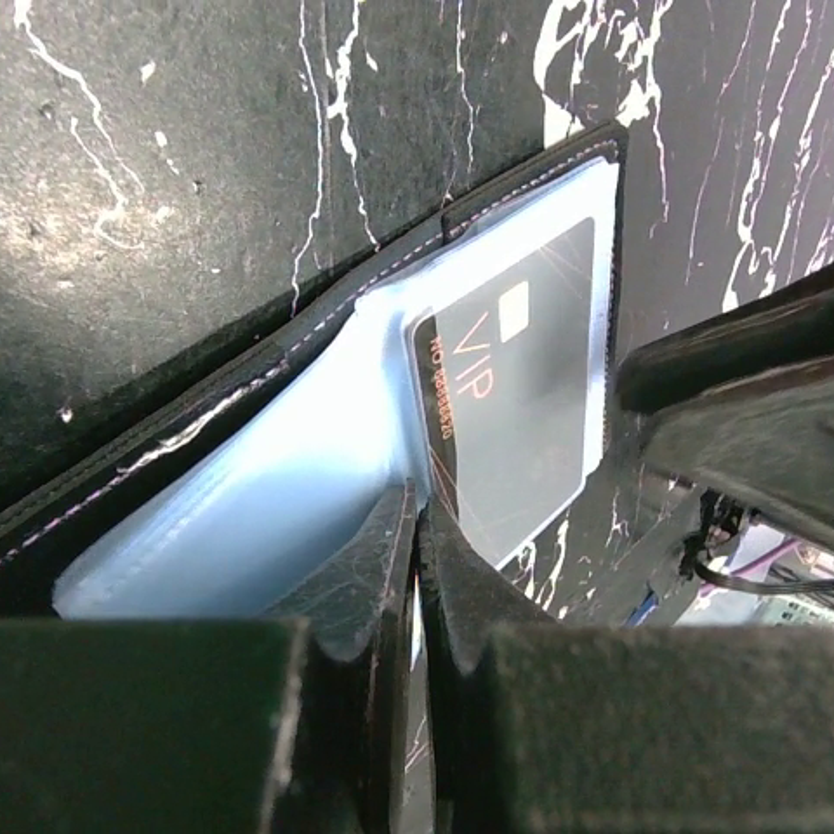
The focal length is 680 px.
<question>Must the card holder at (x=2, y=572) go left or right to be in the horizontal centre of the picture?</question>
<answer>right</answer>
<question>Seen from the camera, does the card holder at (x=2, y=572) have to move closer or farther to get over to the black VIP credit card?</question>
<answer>farther</answer>
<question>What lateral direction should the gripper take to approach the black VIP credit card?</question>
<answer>right</answer>
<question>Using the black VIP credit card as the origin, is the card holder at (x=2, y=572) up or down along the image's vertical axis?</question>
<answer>down</answer>
